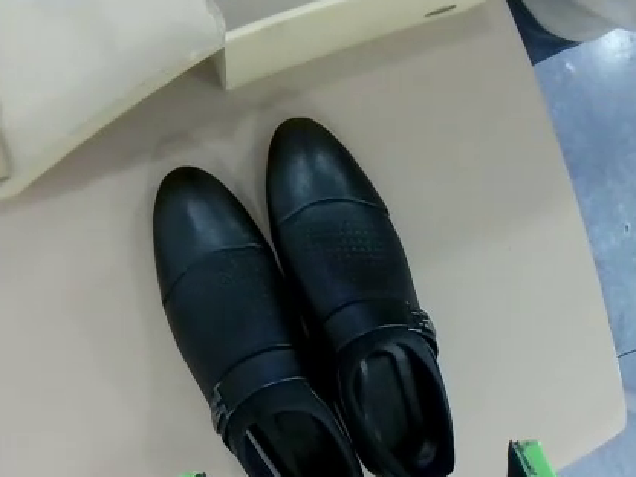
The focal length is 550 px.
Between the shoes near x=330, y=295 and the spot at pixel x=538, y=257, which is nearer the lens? the shoes near x=330, y=295
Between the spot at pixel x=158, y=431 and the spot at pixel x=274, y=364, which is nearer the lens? the spot at pixel x=274, y=364
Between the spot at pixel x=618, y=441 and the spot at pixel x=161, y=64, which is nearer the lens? the spot at pixel x=161, y=64
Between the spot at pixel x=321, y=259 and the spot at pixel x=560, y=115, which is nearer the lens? the spot at pixel x=321, y=259
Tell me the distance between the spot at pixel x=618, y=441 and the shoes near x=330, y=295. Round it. 156 centimetres
